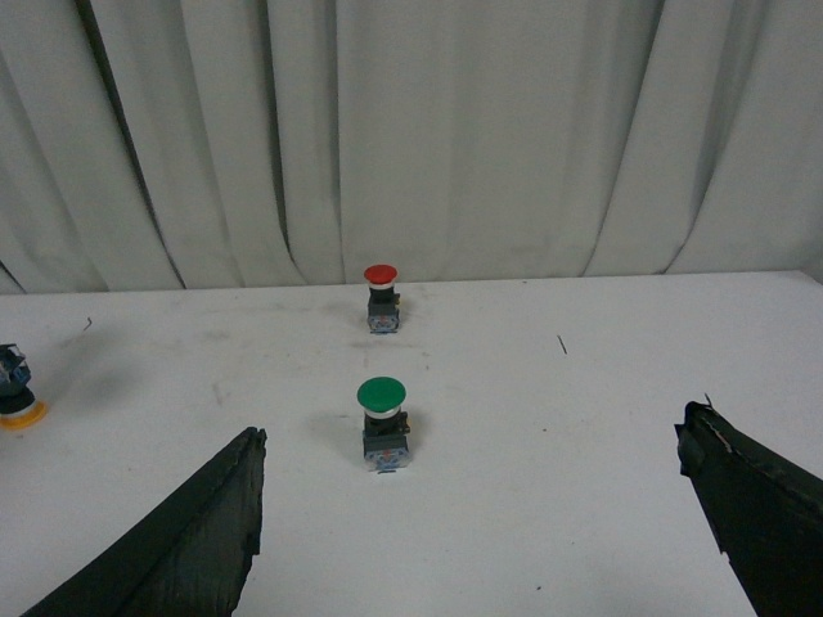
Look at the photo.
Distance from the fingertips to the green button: 296 mm.
